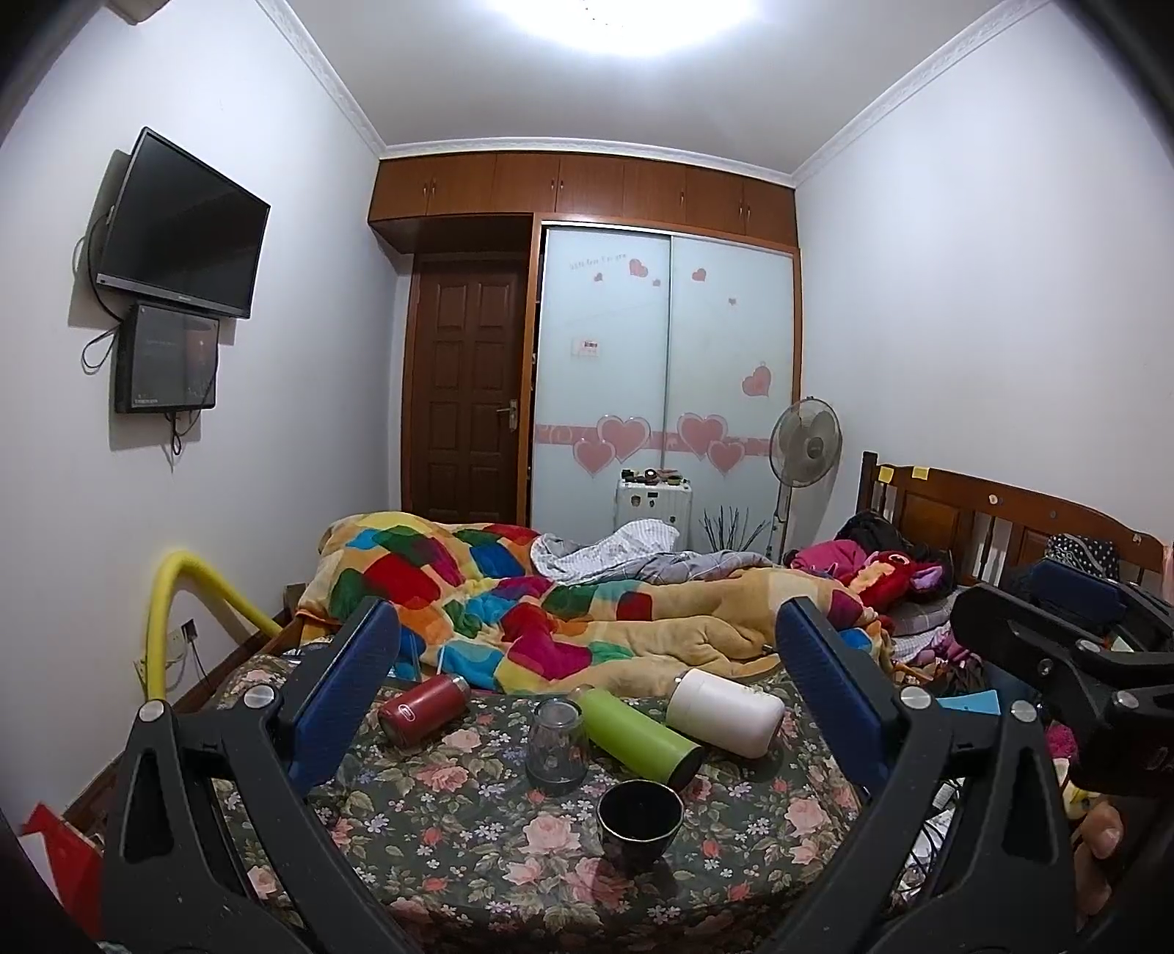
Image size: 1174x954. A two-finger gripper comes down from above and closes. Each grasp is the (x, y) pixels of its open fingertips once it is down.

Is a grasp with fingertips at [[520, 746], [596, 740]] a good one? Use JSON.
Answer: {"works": true}

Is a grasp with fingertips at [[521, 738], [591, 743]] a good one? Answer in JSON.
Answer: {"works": true}

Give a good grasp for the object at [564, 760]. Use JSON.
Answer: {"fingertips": [[519, 735], [594, 737]]}

